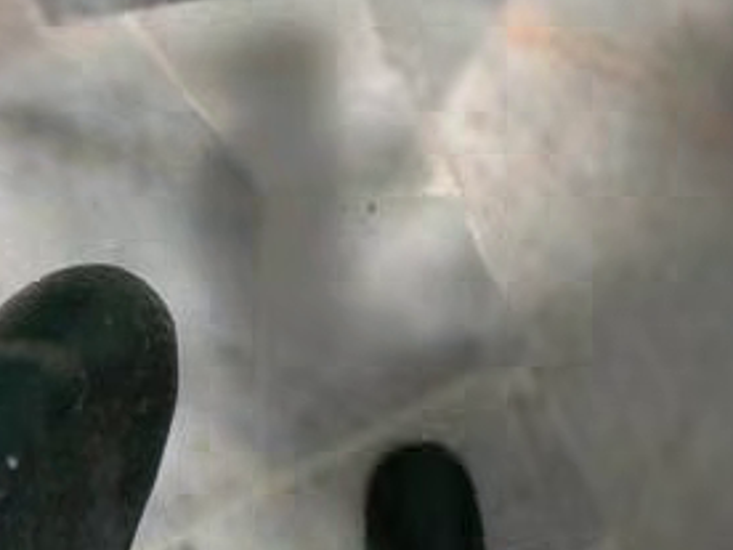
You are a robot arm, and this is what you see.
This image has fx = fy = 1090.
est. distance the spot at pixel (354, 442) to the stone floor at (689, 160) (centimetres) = 27.6
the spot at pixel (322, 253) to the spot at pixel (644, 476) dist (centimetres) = 23.9
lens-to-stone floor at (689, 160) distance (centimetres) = 68.2
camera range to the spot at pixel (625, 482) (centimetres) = 65.3
